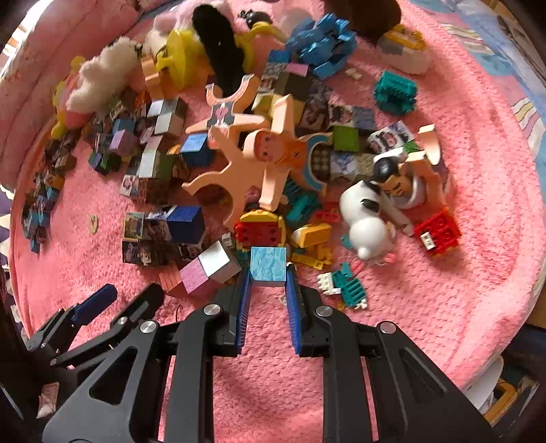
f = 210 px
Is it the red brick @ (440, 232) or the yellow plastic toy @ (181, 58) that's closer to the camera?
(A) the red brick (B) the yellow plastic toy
A

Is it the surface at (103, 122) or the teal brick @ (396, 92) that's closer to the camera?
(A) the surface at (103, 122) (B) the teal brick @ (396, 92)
B

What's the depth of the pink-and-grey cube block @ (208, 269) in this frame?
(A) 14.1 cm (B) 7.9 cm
A

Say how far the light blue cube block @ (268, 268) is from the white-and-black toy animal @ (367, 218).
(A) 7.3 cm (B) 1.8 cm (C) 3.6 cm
A

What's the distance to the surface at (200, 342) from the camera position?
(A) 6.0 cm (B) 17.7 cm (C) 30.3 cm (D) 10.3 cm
A

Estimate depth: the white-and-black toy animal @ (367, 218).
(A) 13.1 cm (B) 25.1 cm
A

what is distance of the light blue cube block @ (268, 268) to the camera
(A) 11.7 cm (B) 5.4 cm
A

